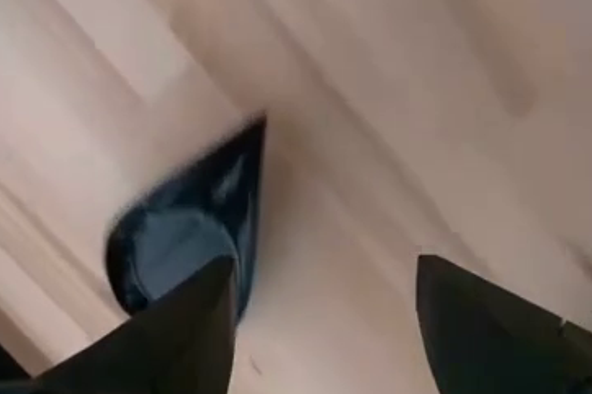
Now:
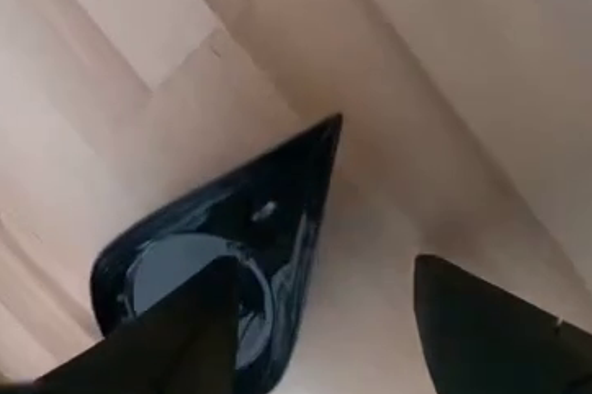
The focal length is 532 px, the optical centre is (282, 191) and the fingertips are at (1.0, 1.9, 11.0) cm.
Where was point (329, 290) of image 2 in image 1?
[272, 241]
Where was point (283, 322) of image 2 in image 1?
[245, 270]
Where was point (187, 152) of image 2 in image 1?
[170, 148]
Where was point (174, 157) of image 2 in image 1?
[162, 152]
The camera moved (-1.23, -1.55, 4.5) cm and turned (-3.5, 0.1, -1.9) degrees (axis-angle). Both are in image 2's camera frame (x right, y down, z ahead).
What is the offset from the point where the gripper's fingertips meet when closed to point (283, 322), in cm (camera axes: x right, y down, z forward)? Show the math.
Match in image 1: (245, 270)
Lens distortion: small
With the camera's turn undone = (245, 270) rotated by (3.5, -0.1, 1.9) degrees = (242, 236)
Shift in y = 236 - 322 = -86 px
Pixels from centre = 236 - 191 = 45 px
Depth = (focal length * move down - pixels from centre * move ahead) / shift = (532 * (-1.55) - 45 * 4.5) / (-86) = (-824.6 - 202.5) / (-86) = -1027.1 / (-86) = 11.9 cm
Right of the camera = (x - centre x) * depth / focal length = (283 - 282) * 11.9 / 532 = 0.0 cm
Down from the camera = (y - centre y) * depth / focal length = (322 - 191) * 11.9 / 532 = 2.9 cm
Offset = (right, down, depth) - fingertips = (0.0, 2.9, 11.9) - (1.0, 1.9, 11.0) = (-1.0, 1.0, 0.9) cm
Between the fingers? maybe
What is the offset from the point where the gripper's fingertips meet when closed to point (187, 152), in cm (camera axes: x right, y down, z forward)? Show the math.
Match in image 1: (170, 148)
Lens distortion: small
With the camera's turn undone = (170, 148) rotated by (3.5, -0.1, 1.9) degrees = (170, 111)
Shift in y = 111 - 152 = -41 px
Pixels from centre = 111 - 191 = -80 px
Depth = (focal length * move down - pixels from centre * move ahead) / shift = (532 * (-1.55) - (-80) * 4.5) / (-41) = (-824.6 - (-360)) / (-41) = -464.6 / (-41) = 11.3 cm
Right of the camera = (x - centre x) * depth / focal length = (187 - 282) * 11.3 / 532 = -2.0 cm
Down from the camera = (y - centre y) * depth / focal length = (152 - 191) * 11.3 / 532 = -0.8 cm
Offset = (right, down, depth) - fingertips = (-2.0, -0.8, 11.3) - (1.0, 1.9, 11.0) = (-3.0, -2.7, 0.3) cm
Between the fingers? no
